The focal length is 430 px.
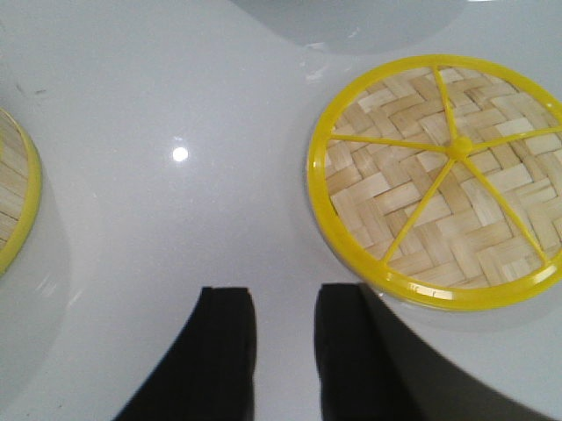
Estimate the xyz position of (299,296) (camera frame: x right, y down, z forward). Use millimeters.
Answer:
(16, 73, 328)

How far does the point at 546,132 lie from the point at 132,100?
0.352 m

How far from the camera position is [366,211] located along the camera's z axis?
322mm

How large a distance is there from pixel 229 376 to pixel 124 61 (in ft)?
1.328

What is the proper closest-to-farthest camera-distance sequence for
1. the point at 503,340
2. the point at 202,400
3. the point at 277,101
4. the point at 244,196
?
1. the point at 202,400
2. the point at 503,340
3. the point at 244,196
4. the point at 277,101

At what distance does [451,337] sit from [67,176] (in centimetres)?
33.6

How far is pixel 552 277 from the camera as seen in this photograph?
11.96 inches

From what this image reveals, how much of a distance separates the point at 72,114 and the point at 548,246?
1.337ft

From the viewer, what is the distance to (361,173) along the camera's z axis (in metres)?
0.332

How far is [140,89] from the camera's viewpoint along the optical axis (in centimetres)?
40.8

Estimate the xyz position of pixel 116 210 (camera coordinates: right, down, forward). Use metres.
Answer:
(-0.135, 0.009, 0.363)

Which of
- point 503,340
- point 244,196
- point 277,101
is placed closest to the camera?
point 503,340

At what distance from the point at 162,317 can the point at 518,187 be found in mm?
278

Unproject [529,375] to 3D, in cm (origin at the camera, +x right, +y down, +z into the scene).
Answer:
(17.2, 12.1, 29.9)

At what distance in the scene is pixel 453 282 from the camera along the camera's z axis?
0.995 feet

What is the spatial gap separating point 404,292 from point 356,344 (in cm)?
22.9

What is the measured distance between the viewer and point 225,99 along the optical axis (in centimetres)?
39.8

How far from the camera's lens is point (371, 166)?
33.1 cm

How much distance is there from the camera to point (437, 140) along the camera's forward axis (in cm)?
32.7

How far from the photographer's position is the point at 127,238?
1.161 ft

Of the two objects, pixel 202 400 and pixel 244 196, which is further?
pixel 244 196

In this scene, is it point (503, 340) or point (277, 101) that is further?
point (277, 101)

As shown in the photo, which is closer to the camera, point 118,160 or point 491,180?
point 491,180
